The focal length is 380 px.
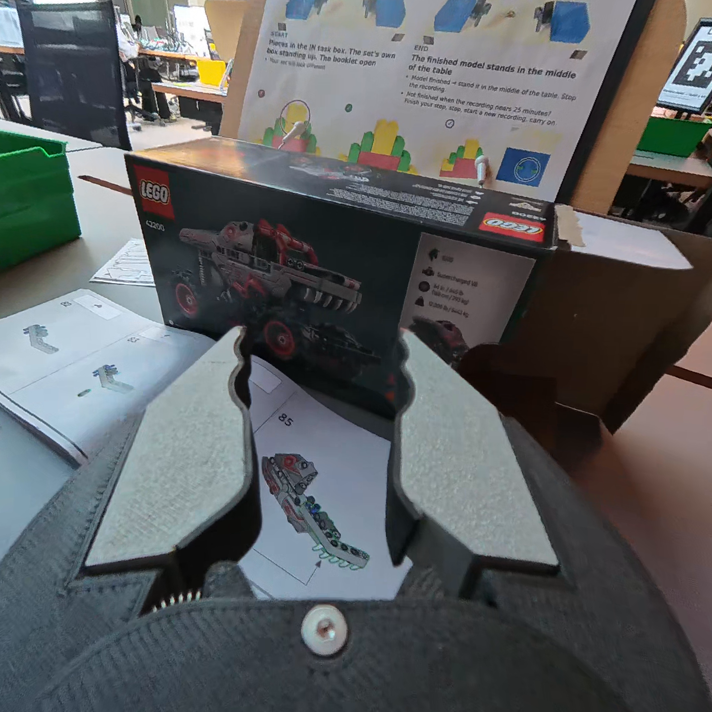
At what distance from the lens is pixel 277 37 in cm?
34.4

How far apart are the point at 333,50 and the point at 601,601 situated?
407 millimetres

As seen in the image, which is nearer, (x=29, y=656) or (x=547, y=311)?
(x=29, y=656)

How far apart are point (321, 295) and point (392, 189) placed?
76 millimetres

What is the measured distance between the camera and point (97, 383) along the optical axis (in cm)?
25.0

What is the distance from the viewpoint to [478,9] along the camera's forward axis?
30.4 cm

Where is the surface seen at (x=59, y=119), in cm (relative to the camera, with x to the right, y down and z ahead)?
(-109.1, -86.3, 133.7)

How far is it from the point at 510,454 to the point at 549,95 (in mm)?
315

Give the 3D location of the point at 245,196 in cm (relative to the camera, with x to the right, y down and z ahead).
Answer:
(-6.6, -9.3, 22.3)

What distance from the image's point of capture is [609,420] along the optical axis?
295 millimetres

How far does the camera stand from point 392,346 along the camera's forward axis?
9.44 inches

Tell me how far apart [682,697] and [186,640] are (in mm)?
62

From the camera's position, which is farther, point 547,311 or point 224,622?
point 547,311

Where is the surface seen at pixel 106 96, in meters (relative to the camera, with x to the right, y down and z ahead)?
(-0.839, -0.863, 1.239)

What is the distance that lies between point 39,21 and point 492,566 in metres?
1.997

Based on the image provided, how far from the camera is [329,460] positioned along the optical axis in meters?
0.243

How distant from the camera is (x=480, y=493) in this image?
0.075 metres

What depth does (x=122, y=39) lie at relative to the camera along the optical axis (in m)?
3.986

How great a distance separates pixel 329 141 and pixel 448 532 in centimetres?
35.2

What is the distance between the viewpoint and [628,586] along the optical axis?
0.202 ft
